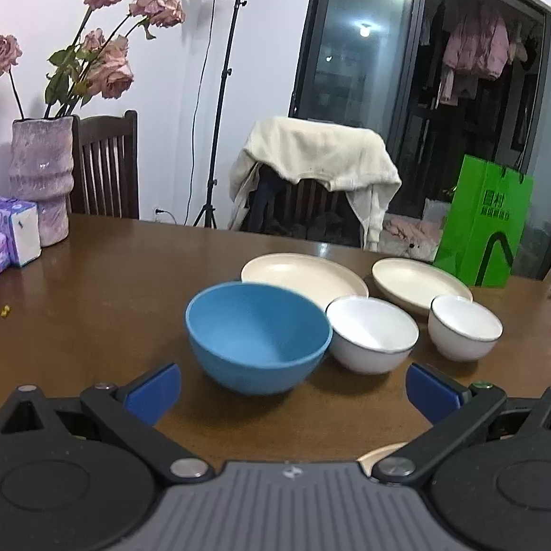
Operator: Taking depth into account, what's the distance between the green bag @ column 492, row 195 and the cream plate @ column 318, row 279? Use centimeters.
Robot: Roughly 41.7 cm
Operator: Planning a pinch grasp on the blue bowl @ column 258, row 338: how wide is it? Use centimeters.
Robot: Roughly 13.9 cm
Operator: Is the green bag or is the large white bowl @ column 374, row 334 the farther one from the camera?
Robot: The green bag
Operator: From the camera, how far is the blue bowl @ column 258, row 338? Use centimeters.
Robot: Roughly 42.0 cm
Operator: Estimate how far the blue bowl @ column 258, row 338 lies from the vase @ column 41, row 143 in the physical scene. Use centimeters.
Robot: Roughly 50.7 cm
